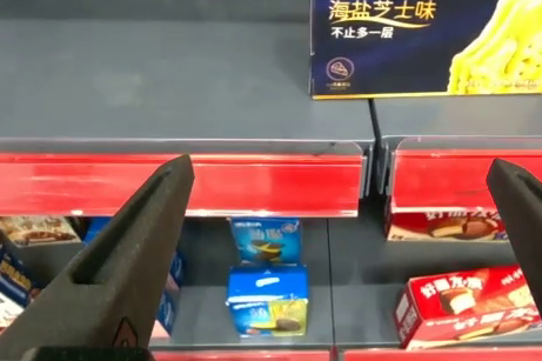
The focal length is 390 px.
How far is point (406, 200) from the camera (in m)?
0.232
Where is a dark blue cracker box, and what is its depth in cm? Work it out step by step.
Position in the image: (266, 300)
Edge pixels: (227, 301), (307, 301)
Span in pixels = 307 − 227 = 80 px
Physical span ≈ 9.4 cm
Depth = focal length × physical span ÷ span in pixels = 390 × 9.4 ÷ 80 = 45.8 cm
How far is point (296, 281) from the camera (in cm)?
46.4
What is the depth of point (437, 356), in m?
0.532
